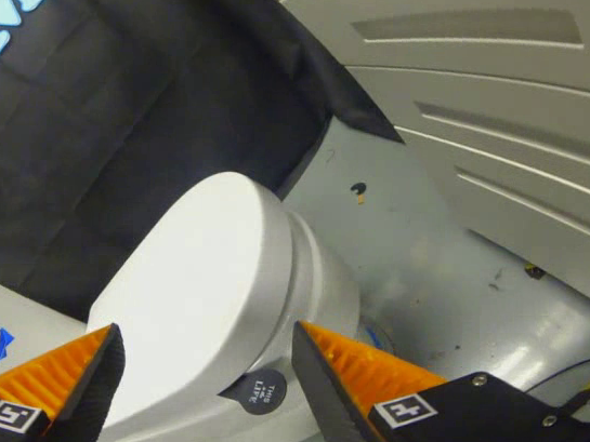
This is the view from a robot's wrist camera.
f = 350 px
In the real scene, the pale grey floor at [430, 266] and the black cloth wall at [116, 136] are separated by 101 centimetres, point to point.
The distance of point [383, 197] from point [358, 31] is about 71 centimetres.
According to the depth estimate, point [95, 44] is 84 centimetres from the camera.
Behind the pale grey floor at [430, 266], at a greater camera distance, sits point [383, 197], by 22 centimetres.
